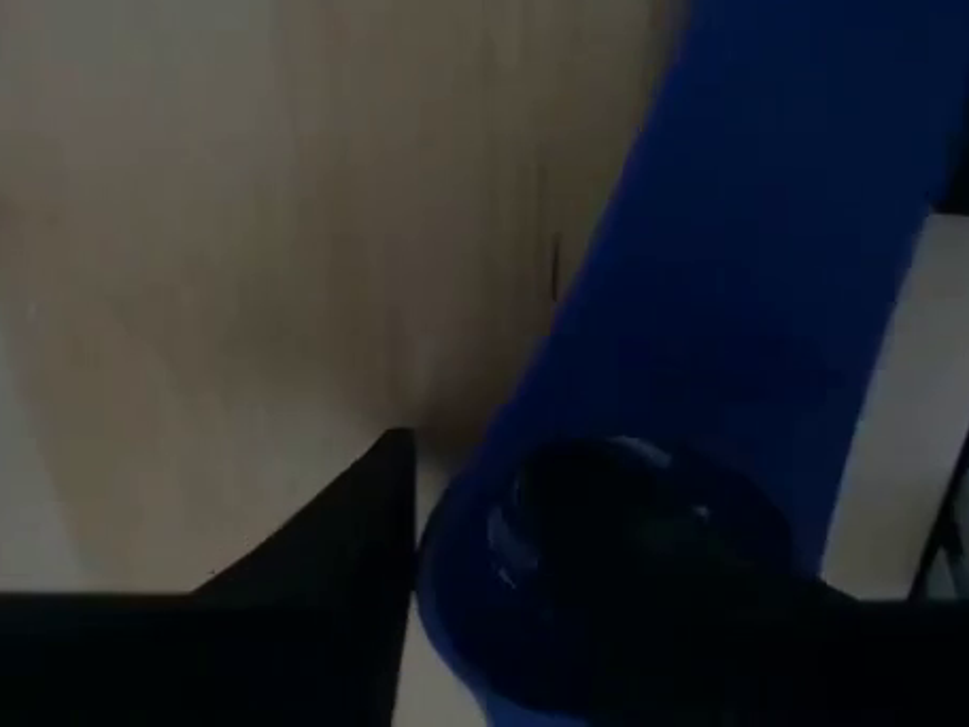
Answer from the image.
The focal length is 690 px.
what correction lines the end effector up with the dark blue measuring cup at (738, 345)? horizontal and vertical
Use mm. Format: JSON Positive means left and down.

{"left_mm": -30, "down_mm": -26}

